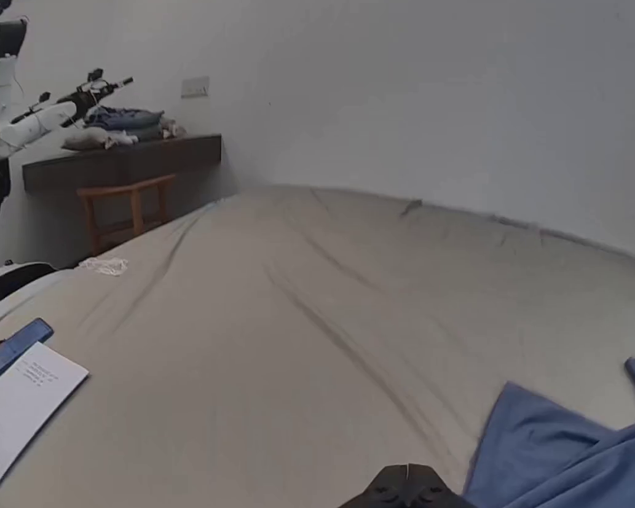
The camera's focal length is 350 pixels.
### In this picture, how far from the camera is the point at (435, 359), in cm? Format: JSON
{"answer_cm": 45.1}

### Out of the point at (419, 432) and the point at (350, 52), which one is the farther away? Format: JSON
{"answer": "point at (350, 52)"}

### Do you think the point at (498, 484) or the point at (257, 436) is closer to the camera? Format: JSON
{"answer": "point at (498, 484)"}

